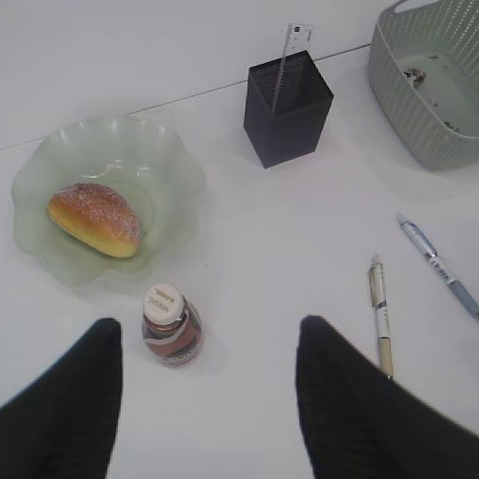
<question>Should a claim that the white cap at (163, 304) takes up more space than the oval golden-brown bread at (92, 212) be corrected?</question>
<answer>yes</answer>
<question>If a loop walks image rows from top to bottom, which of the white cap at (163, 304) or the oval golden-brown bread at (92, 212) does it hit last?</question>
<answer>the white cap</answer>
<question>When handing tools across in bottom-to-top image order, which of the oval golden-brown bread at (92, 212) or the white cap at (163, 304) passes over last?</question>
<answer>the oval golden-brown bread</answer>
